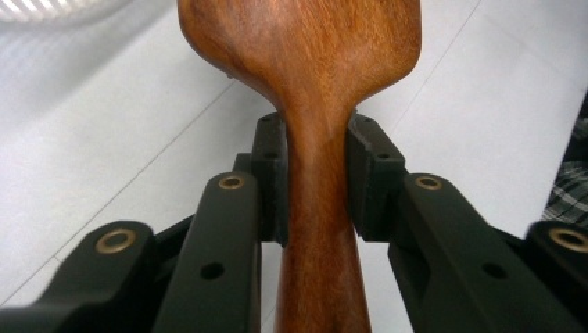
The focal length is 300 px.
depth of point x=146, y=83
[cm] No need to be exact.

16

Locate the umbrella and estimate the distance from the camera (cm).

Not in frame.

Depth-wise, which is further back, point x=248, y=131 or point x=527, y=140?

point x=527, y=140

